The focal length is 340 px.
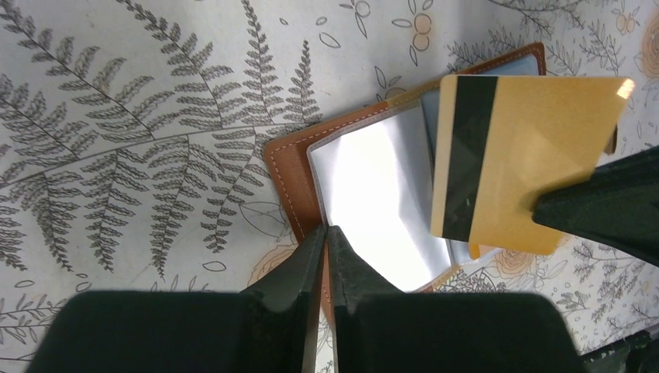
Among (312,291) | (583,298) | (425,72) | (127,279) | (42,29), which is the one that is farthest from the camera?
(583,298)

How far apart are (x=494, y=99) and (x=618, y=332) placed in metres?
0.30

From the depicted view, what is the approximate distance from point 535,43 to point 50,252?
0.802 ft

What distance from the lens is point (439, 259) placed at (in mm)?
184

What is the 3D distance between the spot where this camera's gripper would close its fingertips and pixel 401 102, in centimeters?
7.0

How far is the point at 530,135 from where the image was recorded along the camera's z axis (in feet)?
0.38

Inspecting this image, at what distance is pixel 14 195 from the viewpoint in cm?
11.0

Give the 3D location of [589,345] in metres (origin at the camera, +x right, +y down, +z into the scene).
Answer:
(0.210, 0.127, 0.269)

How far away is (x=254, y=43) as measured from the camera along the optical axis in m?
0.13

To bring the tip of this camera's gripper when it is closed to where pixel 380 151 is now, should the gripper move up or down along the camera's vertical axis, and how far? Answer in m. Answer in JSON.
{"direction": "up", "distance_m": 0.036}

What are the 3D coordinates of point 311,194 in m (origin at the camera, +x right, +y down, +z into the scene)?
(-0.009, 0.002, 0.147)

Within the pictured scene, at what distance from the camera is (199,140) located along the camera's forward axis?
0.13 meters

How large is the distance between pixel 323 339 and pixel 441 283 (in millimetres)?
107

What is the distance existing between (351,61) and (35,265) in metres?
0.14

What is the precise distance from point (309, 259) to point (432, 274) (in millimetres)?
108

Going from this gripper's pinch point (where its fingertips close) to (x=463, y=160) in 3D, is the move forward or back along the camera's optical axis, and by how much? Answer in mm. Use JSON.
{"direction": "back", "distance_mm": 19}

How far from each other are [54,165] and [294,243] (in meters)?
0.09

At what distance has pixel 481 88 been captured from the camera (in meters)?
0.11

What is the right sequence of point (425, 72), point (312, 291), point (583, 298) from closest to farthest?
point (312, 291) < point (425, 72) < point (583, 298)

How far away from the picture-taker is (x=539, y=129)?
11.4 centimetres

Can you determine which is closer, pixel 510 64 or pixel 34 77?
pixel 34 77

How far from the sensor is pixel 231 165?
13.4 centimetres

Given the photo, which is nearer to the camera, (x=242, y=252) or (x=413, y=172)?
(x=242, y=252)

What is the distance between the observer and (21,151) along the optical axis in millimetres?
108

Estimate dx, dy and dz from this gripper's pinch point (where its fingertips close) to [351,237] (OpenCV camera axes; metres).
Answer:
(0.012, 0.004, 0.010)

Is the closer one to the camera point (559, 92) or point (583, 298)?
point (559, 92)

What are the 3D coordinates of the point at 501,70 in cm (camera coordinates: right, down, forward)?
(8.8, -6.1, 17.0)
